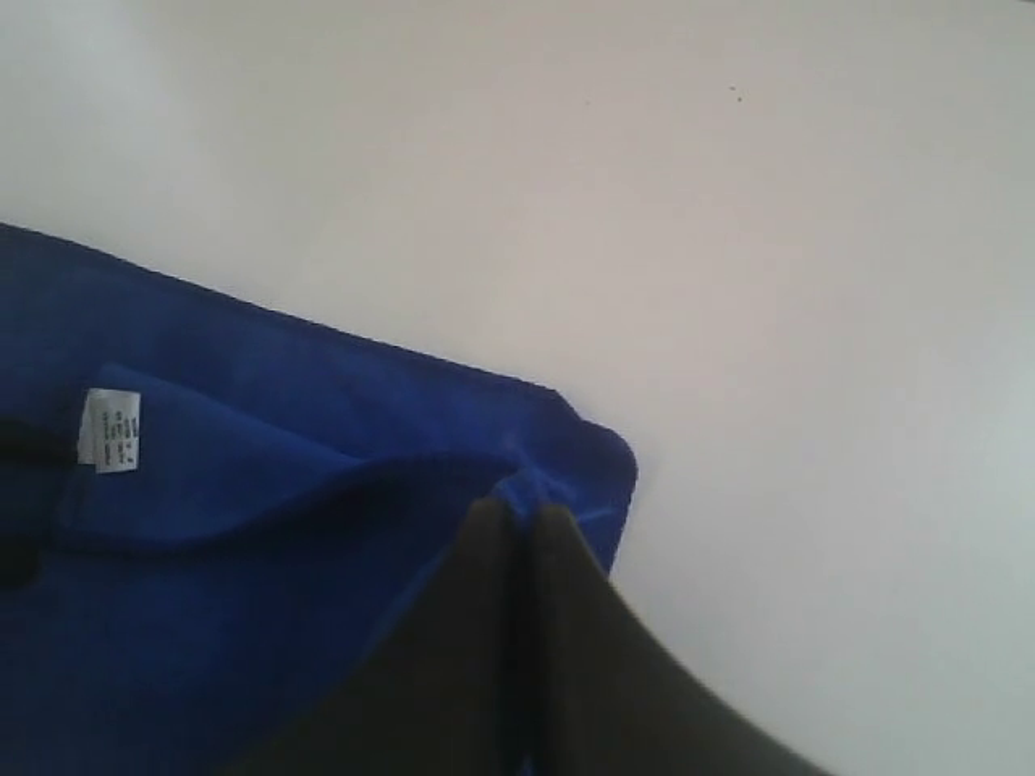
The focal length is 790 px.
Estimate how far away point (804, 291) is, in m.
0.299
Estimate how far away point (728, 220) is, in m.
0.315
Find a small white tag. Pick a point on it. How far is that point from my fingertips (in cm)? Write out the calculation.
Where the fingertips would meet: pixel (512, 566), depth: about 12.0 cm
Small white tag: pixel (109, 427), depth: about 28.7 cm
Ahead = object depth - fingertip depth = 28.7 - 12.0 = 16.7 cm
Right of the fingertips: about -14.5 cm
Down from the fingertips: about -0.6 cm
Total distance = sqrt(ahead^2 + right^2 + down^2) = sqrt(16.7^2 + (-14.5)^2 + (-0.6)^2) = 22.1 cm
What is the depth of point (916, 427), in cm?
27.4
